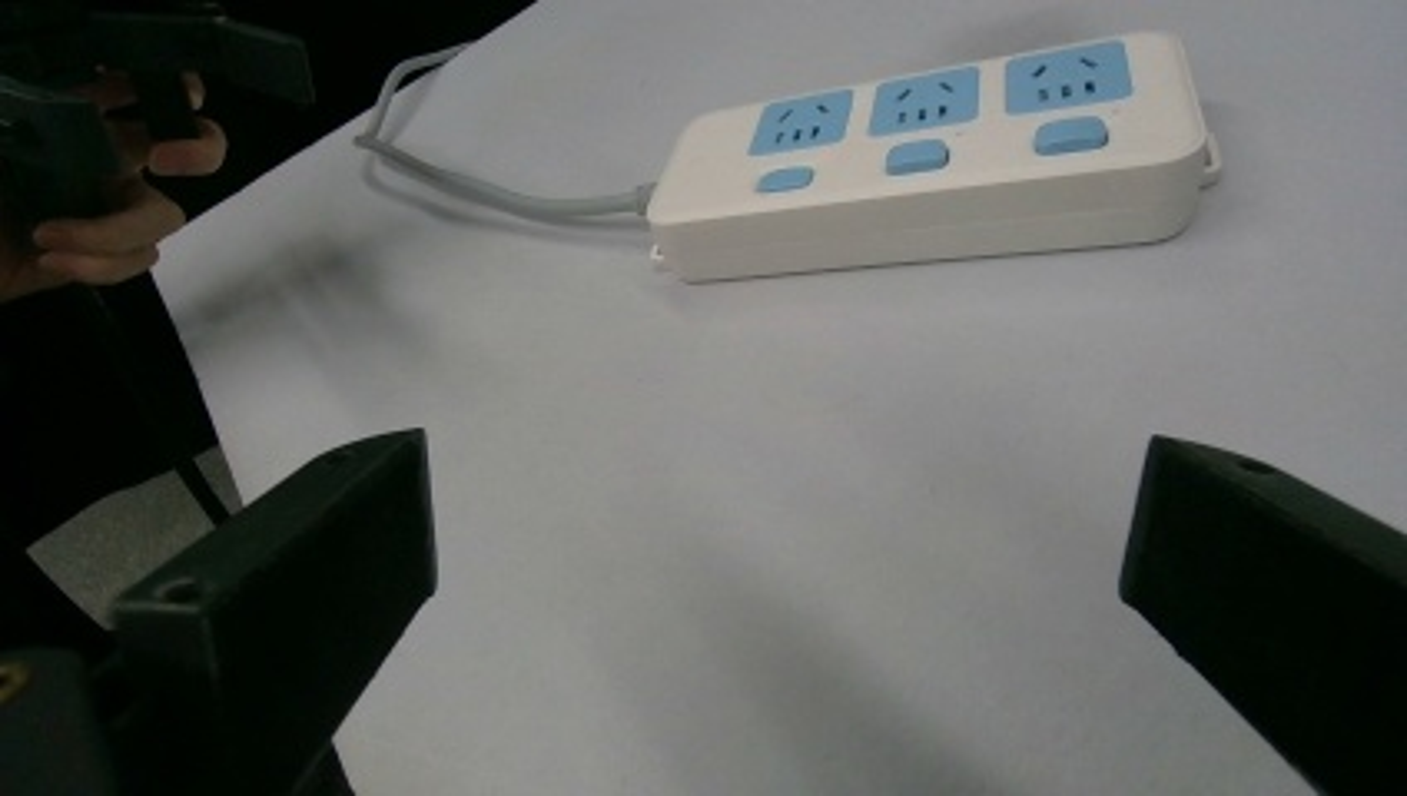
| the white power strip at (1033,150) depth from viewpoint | 19.7cm |
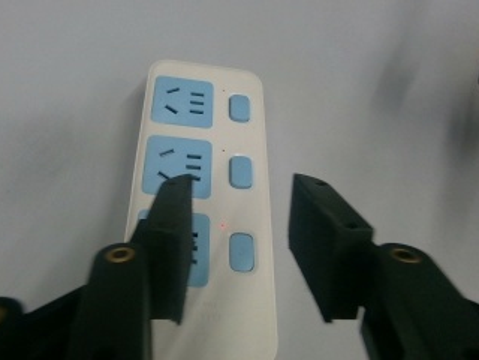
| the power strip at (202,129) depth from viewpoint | 17.8cm |
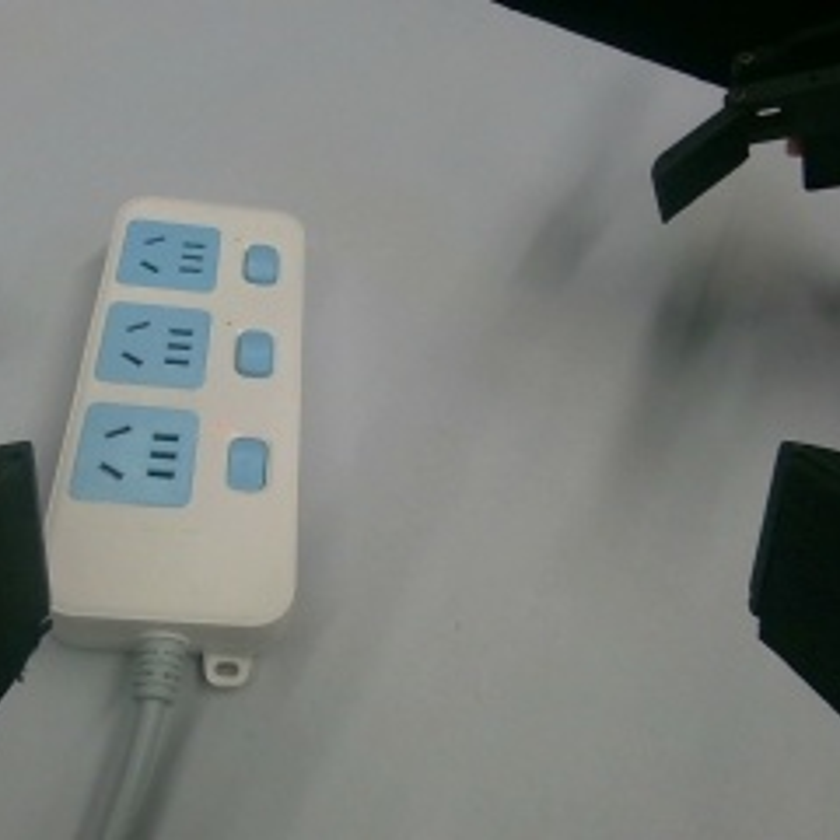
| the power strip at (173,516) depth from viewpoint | 21.4cm |
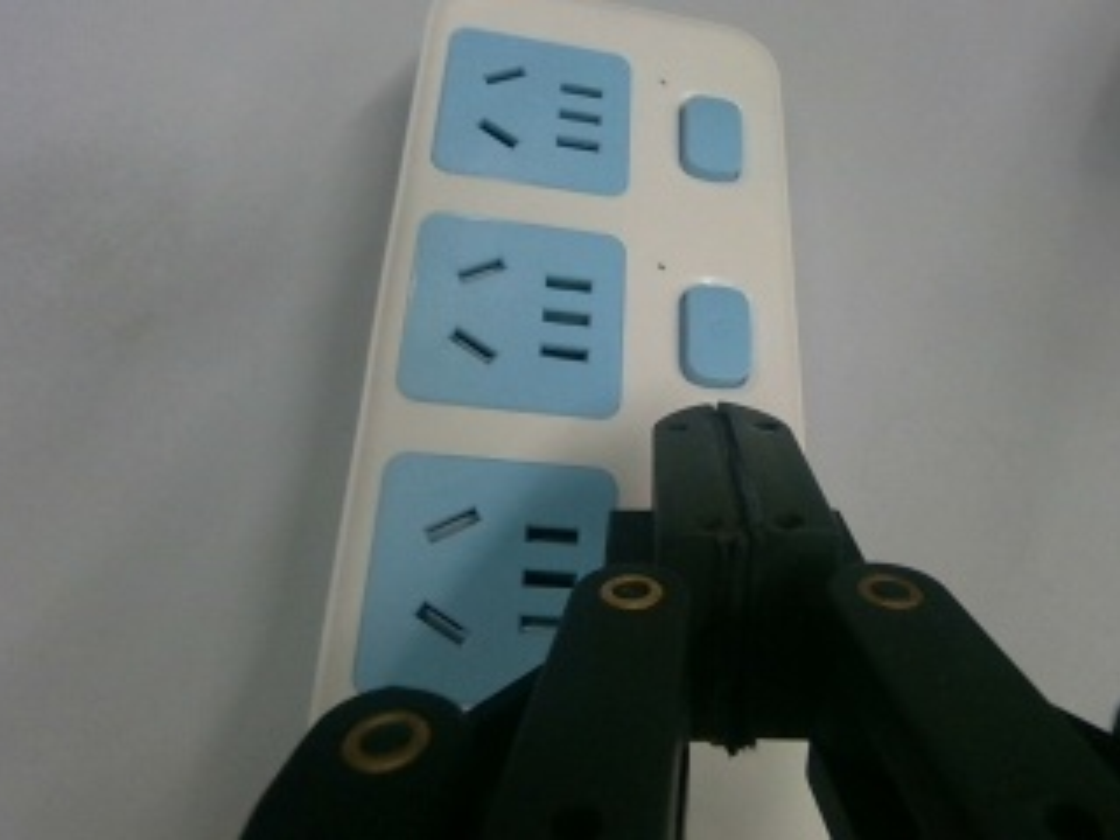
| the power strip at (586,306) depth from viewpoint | 12.4cm |
